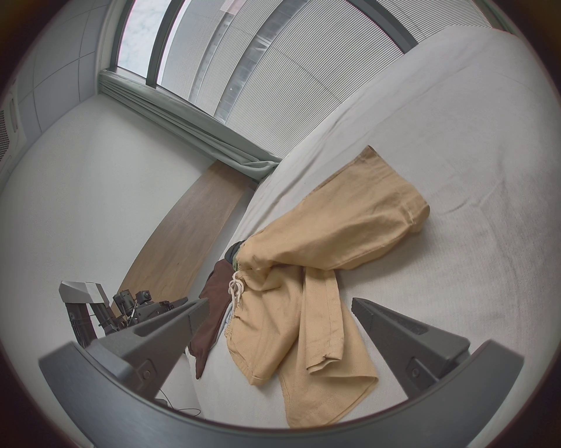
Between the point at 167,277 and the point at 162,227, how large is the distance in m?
0.331

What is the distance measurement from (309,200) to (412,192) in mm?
225

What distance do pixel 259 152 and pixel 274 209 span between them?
821 mm

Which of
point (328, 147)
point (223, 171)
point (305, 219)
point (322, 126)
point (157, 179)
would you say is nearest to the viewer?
point (305, 219)

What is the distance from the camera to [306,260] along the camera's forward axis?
7.47 inches

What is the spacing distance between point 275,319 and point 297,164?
67.9cm

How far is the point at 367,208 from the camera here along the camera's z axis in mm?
155

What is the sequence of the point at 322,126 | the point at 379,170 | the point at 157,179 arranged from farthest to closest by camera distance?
the point at 157,179 → the point at 322,126 → the point at 379,170

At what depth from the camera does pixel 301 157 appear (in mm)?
705

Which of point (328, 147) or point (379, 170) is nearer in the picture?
point (379, 170)

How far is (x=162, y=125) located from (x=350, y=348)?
1.750m

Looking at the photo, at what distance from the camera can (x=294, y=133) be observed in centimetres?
104.3

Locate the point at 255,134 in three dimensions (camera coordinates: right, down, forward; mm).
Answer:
(-199, -746, 1132)

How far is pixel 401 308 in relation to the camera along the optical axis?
10.2 centimetres

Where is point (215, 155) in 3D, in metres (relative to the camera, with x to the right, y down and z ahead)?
(-0.536, -0.590, 1.154)

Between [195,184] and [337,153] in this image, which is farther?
[195,184]

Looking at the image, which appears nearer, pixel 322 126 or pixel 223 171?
pixel 322 126

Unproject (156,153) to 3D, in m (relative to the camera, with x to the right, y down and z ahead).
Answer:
(-1.046, -0.607, 0.995)

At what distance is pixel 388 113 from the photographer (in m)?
0.269

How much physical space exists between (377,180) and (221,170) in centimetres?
133.7

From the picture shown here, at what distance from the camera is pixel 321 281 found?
0.179 m

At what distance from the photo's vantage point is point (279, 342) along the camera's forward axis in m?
0.164

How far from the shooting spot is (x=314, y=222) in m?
0.276
